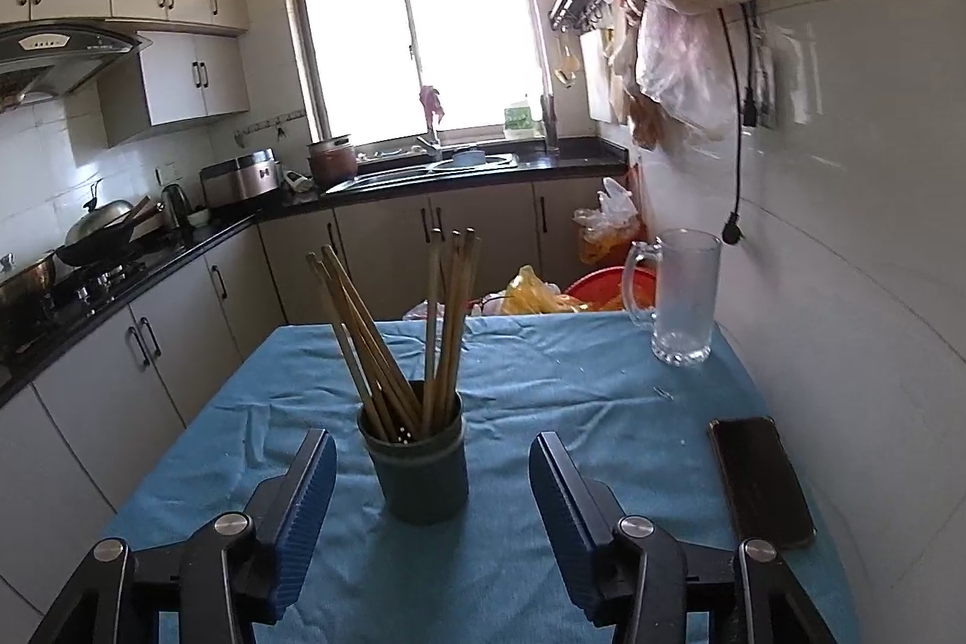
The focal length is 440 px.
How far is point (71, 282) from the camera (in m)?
1.119
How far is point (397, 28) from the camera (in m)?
1.776
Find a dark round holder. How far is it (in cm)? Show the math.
Pixel: (421, 478)
Opposite edges: (375, 469), (464, 455)
Size in pixels = sqrt((464 - 375)**2 + (469 - 455)**2) = 90 px
Actual size ~ 7.0 cm
Distance from the camera = focal length * actual size / size in pixels = 440 * 7.0 / 90 = 34.2 cm
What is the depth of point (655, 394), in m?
0.442
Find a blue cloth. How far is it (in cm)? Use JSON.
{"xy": [436, 642], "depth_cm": 24.8}
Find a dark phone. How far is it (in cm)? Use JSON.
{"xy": [762, 487], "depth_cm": 28.5}
